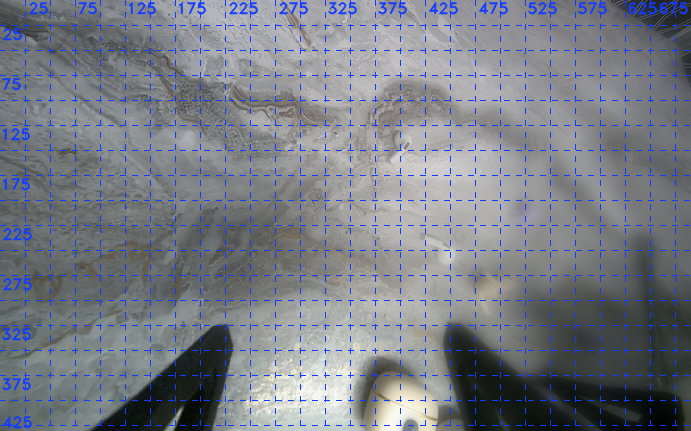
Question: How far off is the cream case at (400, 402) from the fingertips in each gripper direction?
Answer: right by 4.3 centimeters, down by 10.3 centimeters, forward by 2.8 centimeters

